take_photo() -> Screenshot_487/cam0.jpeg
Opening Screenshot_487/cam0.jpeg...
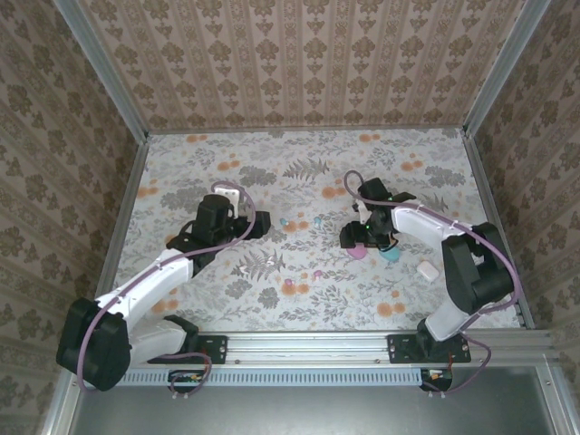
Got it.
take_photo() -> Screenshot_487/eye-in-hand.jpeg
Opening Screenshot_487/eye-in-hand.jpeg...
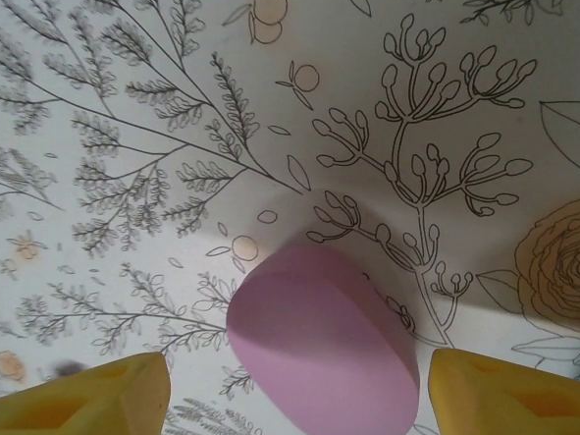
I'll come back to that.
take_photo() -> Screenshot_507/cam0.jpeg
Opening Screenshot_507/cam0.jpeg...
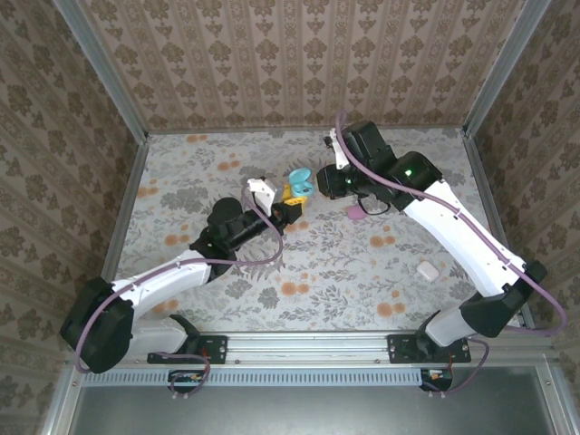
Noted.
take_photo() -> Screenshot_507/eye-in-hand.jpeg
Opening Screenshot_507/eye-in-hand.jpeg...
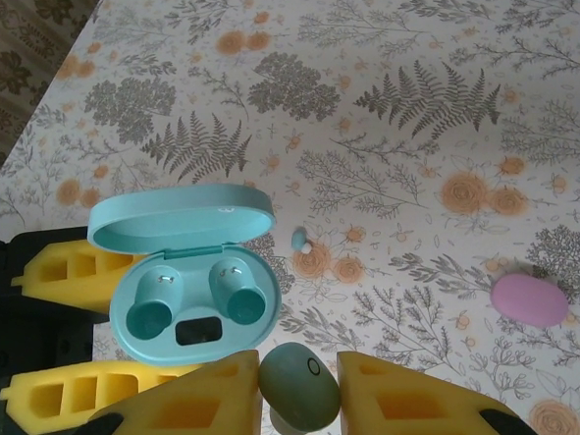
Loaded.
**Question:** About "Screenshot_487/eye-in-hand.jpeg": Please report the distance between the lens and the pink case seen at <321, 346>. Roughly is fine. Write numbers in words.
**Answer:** Ninety-five millimetres.

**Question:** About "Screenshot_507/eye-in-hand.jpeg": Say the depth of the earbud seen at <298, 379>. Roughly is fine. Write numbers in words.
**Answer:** Eighty-three millimetres.

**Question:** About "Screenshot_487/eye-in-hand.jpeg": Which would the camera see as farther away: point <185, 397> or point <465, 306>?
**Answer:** Point <185, 397>.

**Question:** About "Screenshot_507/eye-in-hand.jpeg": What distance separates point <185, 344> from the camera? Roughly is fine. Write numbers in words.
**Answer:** One hundred twenty-nine millimetres.

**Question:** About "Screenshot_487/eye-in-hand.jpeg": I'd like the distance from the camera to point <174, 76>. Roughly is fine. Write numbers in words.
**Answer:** One hundred thirteen millimetres.

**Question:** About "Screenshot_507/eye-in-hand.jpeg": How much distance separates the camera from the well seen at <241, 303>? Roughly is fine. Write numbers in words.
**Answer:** One hundred forty millimetres.

